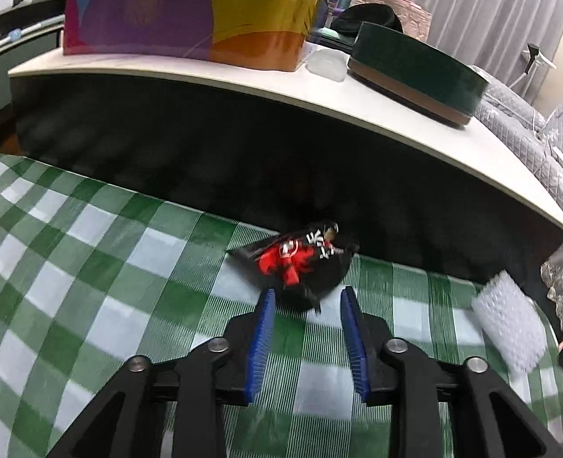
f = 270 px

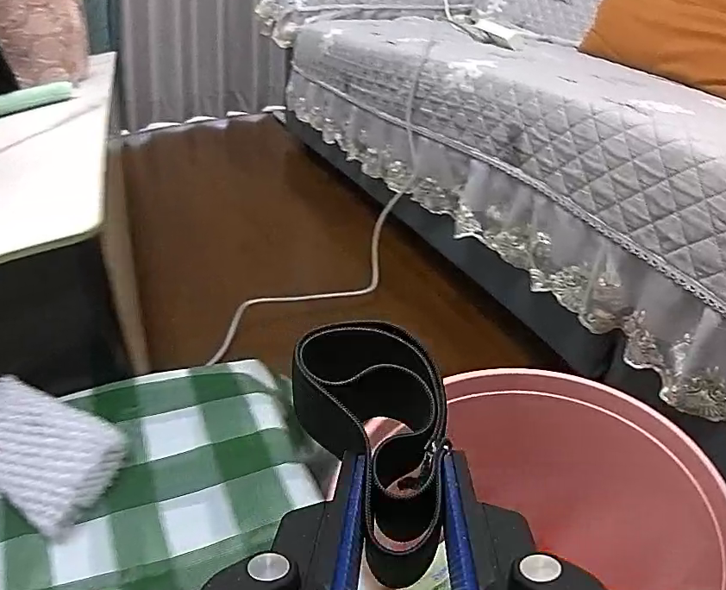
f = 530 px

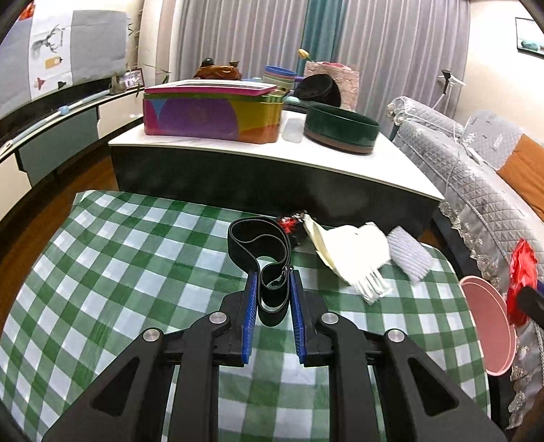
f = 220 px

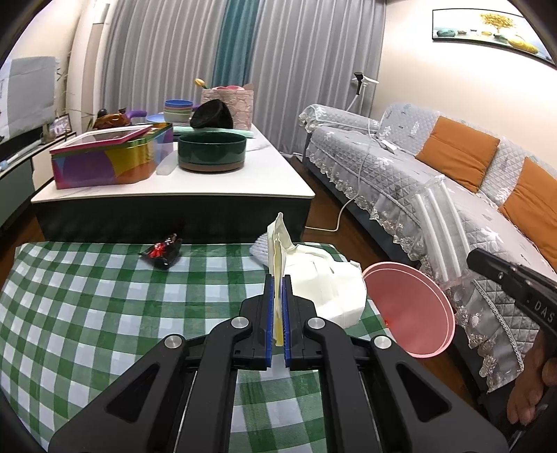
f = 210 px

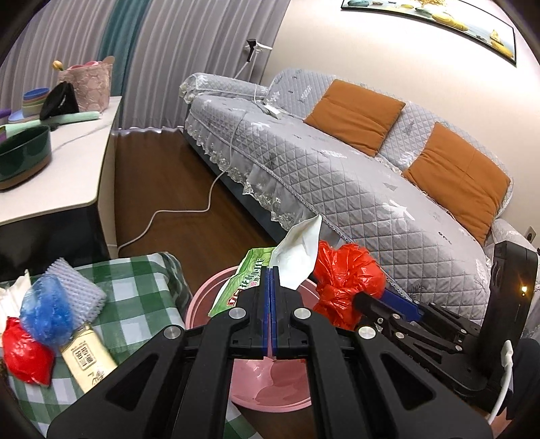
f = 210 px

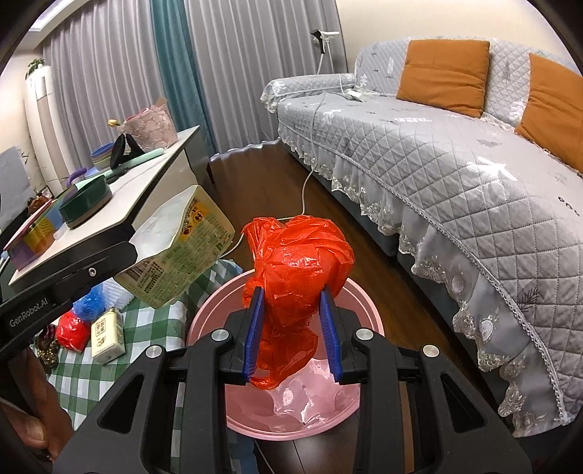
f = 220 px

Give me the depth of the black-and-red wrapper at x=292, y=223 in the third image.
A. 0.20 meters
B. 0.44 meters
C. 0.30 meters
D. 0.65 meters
C
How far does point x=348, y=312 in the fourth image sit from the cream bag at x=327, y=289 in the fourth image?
0.03 meters
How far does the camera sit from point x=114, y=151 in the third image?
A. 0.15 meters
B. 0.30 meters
B
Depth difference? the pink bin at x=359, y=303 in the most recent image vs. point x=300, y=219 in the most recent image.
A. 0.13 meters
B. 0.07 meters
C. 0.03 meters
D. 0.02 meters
A
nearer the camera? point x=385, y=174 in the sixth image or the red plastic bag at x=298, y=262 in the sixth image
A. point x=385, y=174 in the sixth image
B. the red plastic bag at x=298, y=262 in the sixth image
B
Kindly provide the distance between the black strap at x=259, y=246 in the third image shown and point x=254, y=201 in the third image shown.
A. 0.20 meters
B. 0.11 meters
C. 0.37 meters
A
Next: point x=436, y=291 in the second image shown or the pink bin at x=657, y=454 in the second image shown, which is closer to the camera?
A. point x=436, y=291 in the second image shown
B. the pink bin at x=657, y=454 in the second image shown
B
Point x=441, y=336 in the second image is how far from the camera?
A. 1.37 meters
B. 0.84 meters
B
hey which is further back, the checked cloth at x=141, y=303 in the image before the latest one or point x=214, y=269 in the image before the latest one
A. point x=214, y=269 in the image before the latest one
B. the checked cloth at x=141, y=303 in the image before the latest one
A
